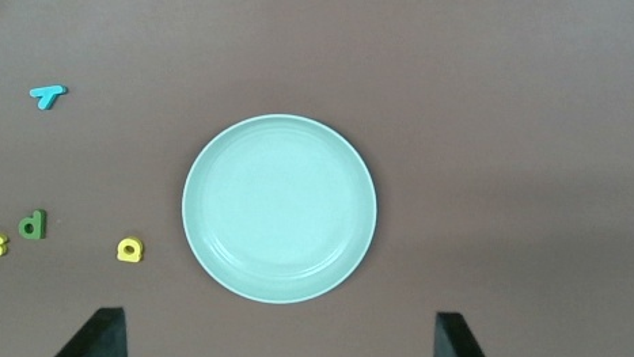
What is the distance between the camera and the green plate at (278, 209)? 0.557 metres.
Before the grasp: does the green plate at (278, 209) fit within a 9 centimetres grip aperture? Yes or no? No.
